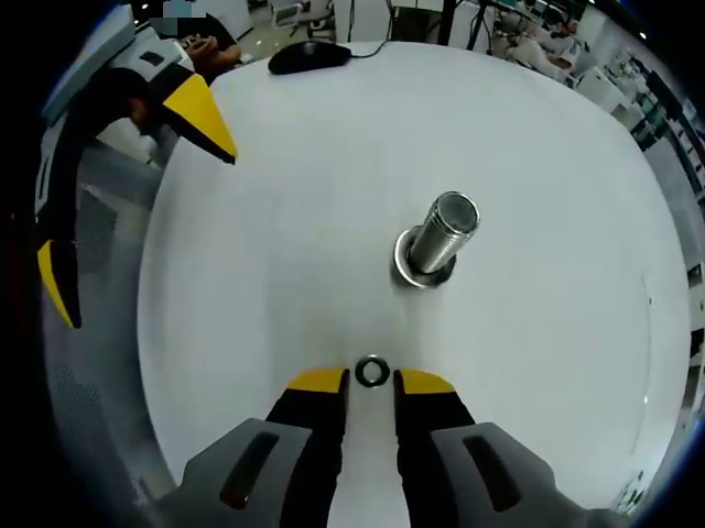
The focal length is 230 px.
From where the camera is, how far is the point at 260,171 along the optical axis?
16.4 cm

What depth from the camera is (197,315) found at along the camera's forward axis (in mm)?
133

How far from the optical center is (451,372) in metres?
0.121

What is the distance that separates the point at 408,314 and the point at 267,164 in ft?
0.510

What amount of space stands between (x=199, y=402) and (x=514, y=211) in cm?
27.3

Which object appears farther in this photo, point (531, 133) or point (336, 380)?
point (531, 133)

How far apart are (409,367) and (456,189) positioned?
0.126m

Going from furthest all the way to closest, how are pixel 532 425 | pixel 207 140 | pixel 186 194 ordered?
1. pixel 186 194
2. pixel 532 425
3. pixel 207 140

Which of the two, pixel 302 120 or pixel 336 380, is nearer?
pixel 336 380

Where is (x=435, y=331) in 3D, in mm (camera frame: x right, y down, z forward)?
(43, 37, 128)

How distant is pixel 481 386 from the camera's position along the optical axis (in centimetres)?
11.7

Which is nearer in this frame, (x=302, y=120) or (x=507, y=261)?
(x=507, y=261)

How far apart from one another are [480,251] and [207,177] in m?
0.231

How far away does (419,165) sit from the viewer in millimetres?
160

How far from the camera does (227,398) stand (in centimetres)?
11.7

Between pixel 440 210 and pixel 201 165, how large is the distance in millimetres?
222

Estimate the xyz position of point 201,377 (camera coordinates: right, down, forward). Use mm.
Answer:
(-111, 76, 121)

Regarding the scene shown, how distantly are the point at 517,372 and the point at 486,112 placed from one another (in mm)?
249

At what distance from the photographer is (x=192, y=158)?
17.7 cm

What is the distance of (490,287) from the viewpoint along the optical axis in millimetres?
134

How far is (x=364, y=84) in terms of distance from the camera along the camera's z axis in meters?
0.196

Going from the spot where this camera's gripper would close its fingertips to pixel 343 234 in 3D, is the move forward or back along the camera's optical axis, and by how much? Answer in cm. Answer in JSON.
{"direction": "forward", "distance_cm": 2.0}

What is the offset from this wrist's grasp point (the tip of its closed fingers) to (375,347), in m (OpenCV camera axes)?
(0.004, -0.018, 0.001)

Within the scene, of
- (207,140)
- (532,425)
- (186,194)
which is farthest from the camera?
(186,194)

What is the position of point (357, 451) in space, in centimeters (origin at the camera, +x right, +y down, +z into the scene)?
(-0.2, 11.0, 10.8)

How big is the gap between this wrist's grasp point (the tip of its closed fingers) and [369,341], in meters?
0.021

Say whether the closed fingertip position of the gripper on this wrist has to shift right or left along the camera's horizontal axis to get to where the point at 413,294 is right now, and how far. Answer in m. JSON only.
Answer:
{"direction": "right", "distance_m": 0.027}
